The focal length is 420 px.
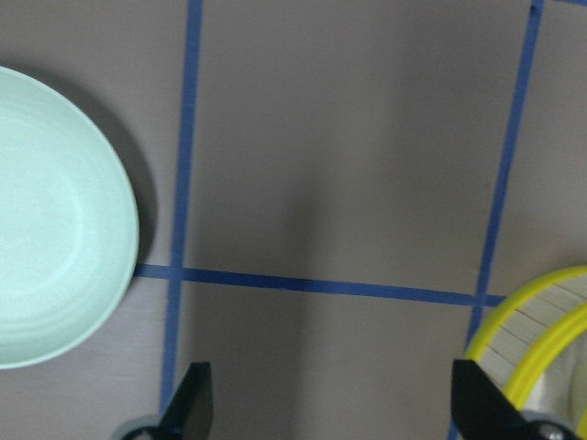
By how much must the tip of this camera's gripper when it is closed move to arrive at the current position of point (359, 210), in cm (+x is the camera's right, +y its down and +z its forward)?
(3.6, -6.5, 16.4)

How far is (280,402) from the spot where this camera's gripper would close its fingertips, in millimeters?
205

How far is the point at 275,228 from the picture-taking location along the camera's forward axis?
0.320 meters

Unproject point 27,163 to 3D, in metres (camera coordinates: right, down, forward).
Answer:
(-0.186, -0.038, 0.291)

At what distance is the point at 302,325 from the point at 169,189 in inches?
5.74

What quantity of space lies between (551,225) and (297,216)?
0.207 meters

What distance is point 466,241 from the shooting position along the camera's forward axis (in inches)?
13.28

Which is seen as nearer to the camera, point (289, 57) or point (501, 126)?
point (289, 57)

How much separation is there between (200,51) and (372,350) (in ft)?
0.859

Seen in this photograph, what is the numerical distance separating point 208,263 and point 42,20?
0.199 meters

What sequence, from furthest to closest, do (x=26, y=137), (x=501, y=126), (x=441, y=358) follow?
1. (x=441, y=358)
2. (x=501, y=126)
3. (x=26, y=137)

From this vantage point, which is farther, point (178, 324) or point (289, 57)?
point (178, 324)

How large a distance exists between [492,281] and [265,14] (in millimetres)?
270

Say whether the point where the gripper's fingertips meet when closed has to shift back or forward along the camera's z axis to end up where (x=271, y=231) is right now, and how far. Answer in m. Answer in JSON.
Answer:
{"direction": "forward", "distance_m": 0.159}

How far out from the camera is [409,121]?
12.48 inches

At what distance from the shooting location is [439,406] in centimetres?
35.8

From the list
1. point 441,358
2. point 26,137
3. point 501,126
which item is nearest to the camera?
point 26,137

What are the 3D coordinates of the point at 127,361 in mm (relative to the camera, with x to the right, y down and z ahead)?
(-130, 109, 325)

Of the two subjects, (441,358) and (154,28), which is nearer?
(154,28)

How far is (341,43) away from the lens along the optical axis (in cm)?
30.3

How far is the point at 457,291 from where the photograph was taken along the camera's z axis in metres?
0.343

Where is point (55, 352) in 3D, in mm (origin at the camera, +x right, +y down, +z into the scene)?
(-166, 92, 291)

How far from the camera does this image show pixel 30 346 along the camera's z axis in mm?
298

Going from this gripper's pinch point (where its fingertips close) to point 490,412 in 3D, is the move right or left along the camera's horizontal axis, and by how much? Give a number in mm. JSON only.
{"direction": "right", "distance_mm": 42}

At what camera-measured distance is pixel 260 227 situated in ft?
1.045

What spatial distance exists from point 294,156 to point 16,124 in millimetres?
191

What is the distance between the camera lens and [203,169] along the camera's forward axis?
1.008 feet
